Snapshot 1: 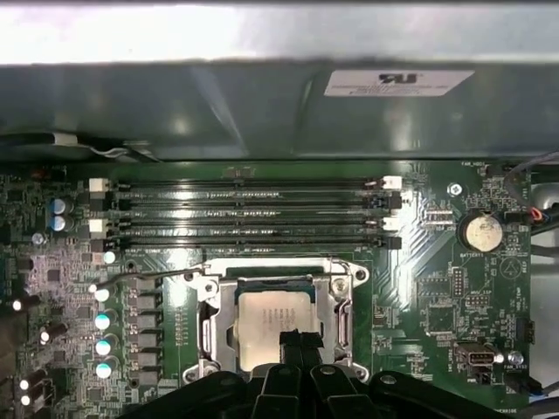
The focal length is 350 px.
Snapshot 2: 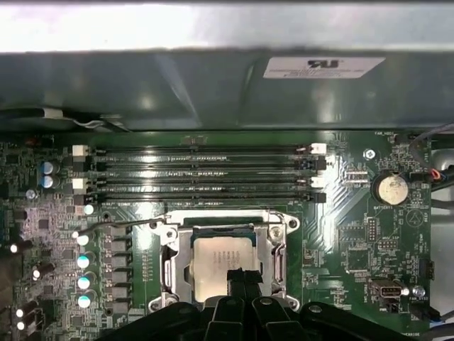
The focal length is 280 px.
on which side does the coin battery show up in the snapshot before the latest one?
right
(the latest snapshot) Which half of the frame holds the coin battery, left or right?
right
